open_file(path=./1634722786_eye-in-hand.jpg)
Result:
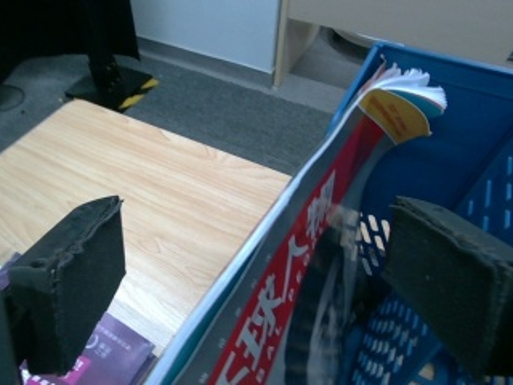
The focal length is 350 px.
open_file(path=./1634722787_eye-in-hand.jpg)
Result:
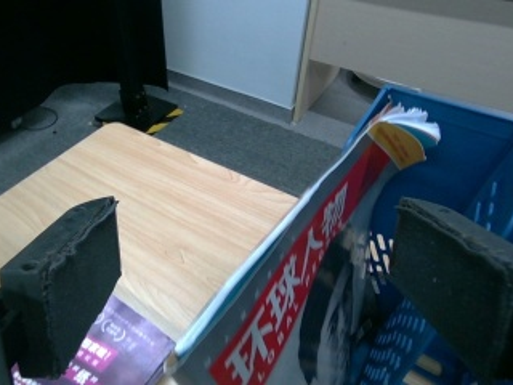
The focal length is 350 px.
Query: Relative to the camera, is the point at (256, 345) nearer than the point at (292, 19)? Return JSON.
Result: {"answer": true}
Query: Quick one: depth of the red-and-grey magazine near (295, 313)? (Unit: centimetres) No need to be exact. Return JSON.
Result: {"answer_cm": 19}
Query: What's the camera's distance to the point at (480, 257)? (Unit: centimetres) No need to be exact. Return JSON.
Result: {"answer_cm": 7}
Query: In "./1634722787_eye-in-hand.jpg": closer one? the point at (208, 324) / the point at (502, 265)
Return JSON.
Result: {"answer": "point at (502, 265)"}
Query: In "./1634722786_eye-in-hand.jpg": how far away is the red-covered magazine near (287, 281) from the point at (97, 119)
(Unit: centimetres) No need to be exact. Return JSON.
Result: {"answer_cm": 52}
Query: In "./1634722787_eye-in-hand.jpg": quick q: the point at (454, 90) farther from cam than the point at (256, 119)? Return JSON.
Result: {"answer": false}
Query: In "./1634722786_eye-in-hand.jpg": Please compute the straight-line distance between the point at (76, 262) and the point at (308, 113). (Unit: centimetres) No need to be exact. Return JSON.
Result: {"answer_cm": 155}
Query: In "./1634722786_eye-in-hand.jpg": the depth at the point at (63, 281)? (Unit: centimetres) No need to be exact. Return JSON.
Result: {"answer_cm": 6}
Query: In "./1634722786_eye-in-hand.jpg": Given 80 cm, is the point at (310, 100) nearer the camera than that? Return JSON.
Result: {"answer": false}
